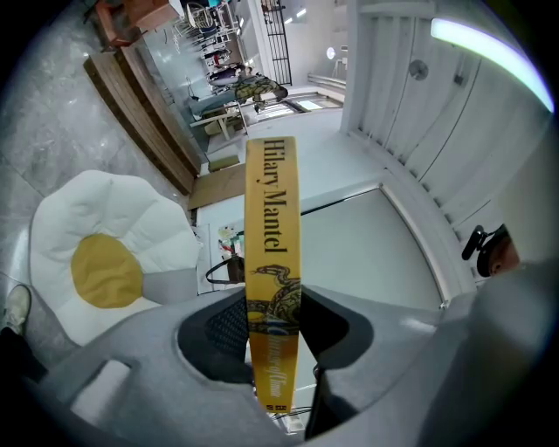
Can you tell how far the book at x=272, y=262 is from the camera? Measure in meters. About 0.085 m from the camera.
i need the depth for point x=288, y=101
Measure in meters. Roughly 3.914 m from the viewpoint.
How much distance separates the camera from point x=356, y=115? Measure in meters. Maybe 1.621 m.
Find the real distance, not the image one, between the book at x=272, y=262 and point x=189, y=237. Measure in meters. About 0.880 m apart.
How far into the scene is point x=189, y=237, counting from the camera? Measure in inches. Maybe 29.7 in.
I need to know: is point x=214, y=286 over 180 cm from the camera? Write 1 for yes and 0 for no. 0
